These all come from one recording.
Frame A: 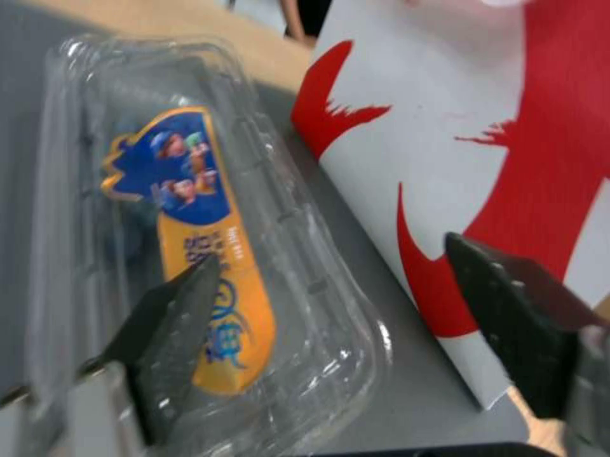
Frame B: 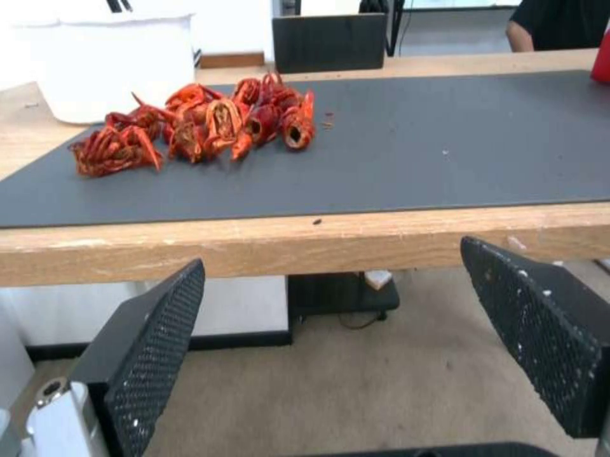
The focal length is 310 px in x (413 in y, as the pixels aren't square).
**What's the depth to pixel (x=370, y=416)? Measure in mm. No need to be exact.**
975 millimetres

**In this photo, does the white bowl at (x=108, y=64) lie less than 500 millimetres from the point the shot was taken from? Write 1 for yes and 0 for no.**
1

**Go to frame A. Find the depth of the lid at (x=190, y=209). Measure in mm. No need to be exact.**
143 millimetres

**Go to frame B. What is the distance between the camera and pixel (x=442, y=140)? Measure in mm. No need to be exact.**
306 millimetres

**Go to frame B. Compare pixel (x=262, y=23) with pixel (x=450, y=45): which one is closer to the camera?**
pixel (x=262, y=23)

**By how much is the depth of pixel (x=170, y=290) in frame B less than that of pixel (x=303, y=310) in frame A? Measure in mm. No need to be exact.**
81 millimetres

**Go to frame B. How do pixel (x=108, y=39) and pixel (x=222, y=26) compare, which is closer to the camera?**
pixel (x=108, y=39)

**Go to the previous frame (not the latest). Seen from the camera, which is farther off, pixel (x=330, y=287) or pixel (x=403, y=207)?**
pixel (x=403, y=207)

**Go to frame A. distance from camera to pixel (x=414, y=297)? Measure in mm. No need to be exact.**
240 millimetres

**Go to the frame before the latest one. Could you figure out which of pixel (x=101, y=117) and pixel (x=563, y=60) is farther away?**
pixel (x=101, y=117)

